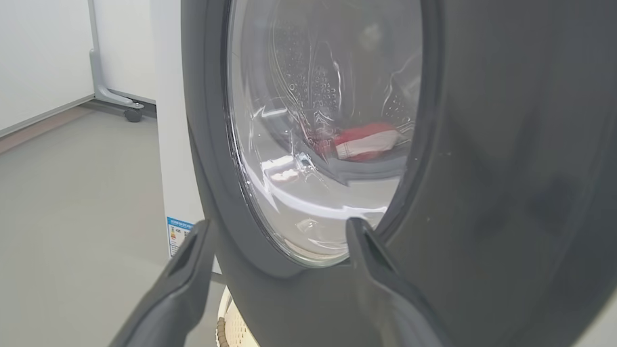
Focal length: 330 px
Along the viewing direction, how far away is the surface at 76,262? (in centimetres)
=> around 52.6 centimetres
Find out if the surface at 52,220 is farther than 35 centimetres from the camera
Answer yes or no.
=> yes
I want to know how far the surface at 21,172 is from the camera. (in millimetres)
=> around 673 millimetres
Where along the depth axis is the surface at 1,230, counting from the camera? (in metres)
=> around 0.539 metres
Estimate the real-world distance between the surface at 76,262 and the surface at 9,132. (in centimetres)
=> around 48.7 centimetres
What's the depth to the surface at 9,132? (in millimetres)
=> around 743 millimetres
